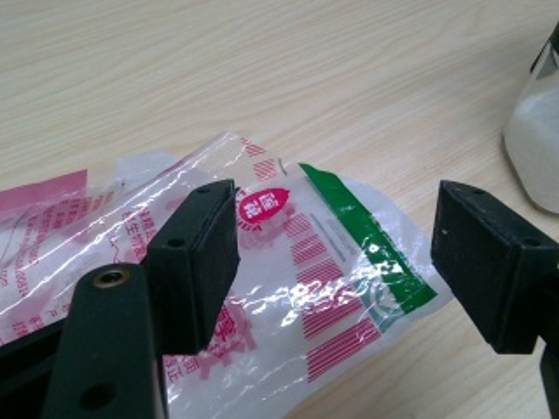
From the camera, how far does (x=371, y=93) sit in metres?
0.26

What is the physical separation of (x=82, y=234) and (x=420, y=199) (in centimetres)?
16.4

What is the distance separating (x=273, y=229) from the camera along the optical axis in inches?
6.10

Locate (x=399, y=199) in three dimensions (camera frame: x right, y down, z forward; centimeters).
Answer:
(6.7, -0.5, 20.6)

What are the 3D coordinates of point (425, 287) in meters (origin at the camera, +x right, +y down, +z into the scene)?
(0.050, 0.026, 0.125)

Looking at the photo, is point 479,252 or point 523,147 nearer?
point 479,252

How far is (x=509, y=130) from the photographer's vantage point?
0.21m

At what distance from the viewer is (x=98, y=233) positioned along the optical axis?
160 mm

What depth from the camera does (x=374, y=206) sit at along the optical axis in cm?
15.1

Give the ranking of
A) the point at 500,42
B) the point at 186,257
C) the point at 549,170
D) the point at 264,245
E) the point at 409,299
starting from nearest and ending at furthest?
the point at 186,257 → the point at 409,299 → the point at 264,245 → the point at 549,170 → the point at 500,42

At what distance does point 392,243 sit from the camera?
13.7 centimetres

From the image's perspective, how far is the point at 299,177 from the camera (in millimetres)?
171

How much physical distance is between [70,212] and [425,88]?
230 millimetres

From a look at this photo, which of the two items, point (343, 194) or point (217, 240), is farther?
point (343, 194)

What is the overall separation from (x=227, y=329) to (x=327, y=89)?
19.0 centimetres

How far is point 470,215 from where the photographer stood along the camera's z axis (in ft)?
0.27

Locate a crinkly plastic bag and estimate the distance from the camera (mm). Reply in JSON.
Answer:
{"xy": [292, 262], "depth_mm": 143}
